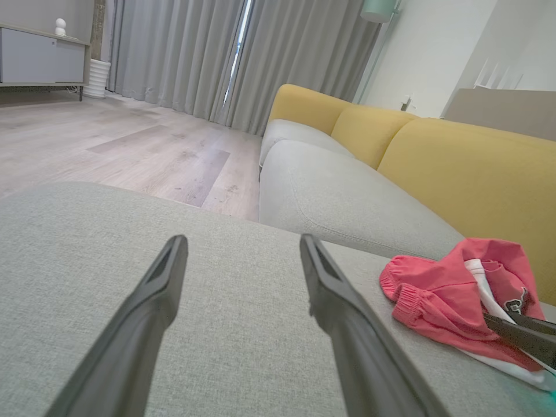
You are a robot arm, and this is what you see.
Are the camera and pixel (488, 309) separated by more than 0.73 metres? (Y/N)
N
